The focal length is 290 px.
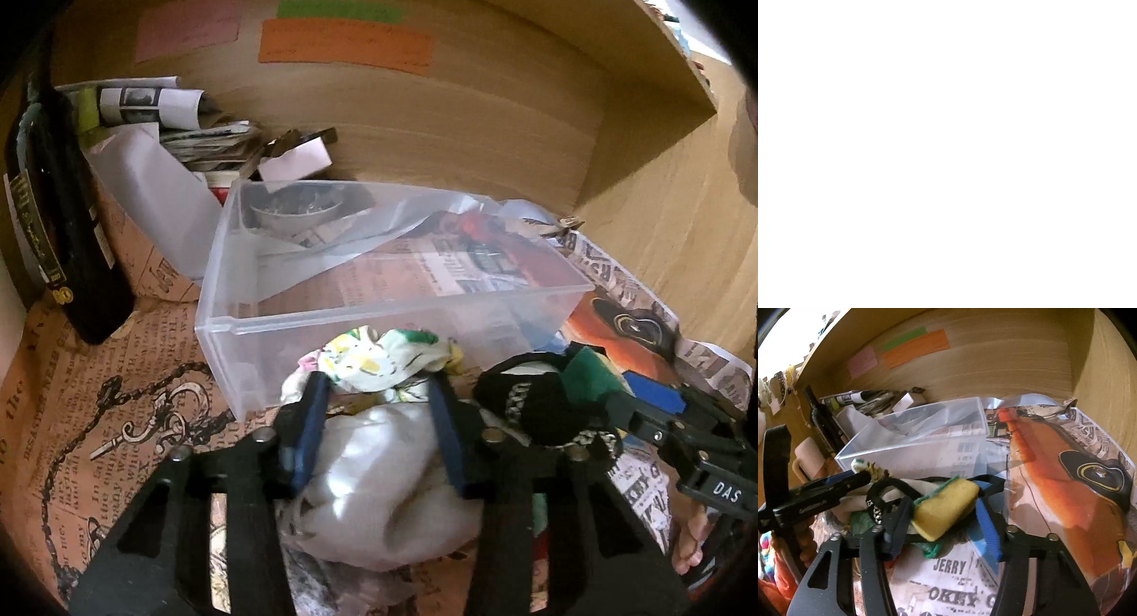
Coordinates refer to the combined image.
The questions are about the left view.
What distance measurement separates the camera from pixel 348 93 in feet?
0.90

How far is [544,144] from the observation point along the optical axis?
1.122 feet

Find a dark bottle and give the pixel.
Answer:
(61, 208)

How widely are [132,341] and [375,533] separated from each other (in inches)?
8.49

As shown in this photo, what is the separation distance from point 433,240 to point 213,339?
28.4 cm

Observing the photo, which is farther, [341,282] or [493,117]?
[493,117]

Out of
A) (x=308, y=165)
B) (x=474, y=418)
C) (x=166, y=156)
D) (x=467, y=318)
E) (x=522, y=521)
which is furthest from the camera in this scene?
(x=308, y=165)

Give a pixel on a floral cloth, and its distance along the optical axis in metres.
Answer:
(375, 360), 0.104 metres

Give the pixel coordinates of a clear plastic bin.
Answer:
[331,321]

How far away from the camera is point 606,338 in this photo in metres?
0.25

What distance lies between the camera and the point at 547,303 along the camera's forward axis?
0.571ft

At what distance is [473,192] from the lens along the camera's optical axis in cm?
39.0

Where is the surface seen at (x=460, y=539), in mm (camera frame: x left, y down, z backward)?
(-26, 76, -69)

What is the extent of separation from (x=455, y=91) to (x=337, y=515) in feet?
1.35

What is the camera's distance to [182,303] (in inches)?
7.55

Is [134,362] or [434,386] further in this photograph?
[134,362]

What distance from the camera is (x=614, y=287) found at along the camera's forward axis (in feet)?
1.13

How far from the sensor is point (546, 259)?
0.733 ft

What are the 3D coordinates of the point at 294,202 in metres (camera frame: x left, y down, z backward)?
(0.076, -0.093, -0.241)

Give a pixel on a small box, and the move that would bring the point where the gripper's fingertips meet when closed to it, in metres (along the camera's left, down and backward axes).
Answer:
(294, 161), offset (0.084, -0.181, -0.126)

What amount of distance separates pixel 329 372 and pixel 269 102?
326 millimetres
